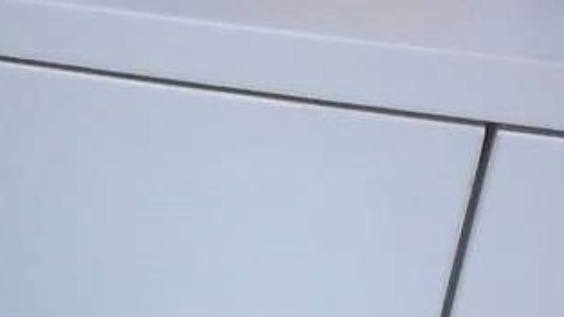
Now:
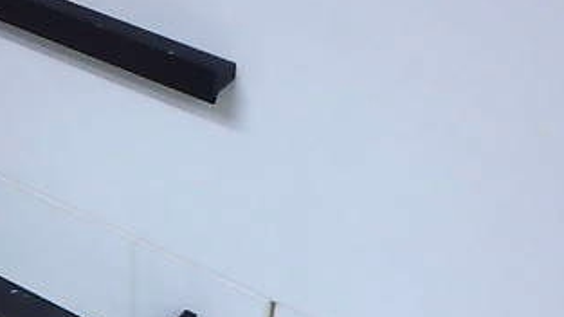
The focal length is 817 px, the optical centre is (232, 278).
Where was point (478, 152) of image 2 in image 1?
[40, 296]
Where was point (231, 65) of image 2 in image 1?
out of view
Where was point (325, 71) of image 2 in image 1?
out of view
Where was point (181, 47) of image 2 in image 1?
out of view
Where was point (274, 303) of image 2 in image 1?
out of view
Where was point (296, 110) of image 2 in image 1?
out of view
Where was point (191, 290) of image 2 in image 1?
out of view
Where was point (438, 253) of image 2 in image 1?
out of view
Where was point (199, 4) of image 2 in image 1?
out of view
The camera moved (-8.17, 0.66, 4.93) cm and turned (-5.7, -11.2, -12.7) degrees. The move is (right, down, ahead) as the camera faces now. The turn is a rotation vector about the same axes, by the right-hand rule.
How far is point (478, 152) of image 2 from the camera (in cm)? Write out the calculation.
Same point in image 1: (40, 296)
Lens distortion: small
Without the rotation = (40, 296) rotated by (5.7, 11.2, 12.7) degrees = (211, 191)
Disparity in x = 211 - 478 = -267 px
Pixels from centre = 211 - 232 = -21 px
Depth = (focal length * move right - pixels from centre * move ahead) / disparity = (817 * (-8.17) - (-21) * 4.93) / (-267) = (-6674.89 - (-103.53)) / (-267) = -6571.36 / (-267) = 24.6 cm
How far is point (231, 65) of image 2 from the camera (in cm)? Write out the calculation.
Same point in image 1: out of view, so can't triangulate
Depth: about 27.2 cm
